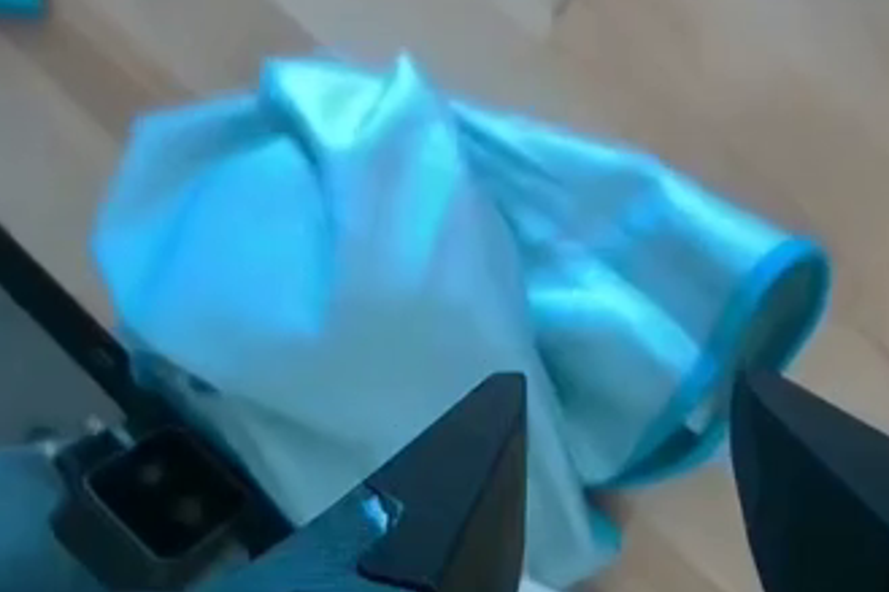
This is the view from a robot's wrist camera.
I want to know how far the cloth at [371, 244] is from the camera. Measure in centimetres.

22 cm.

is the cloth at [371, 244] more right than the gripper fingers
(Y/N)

N.

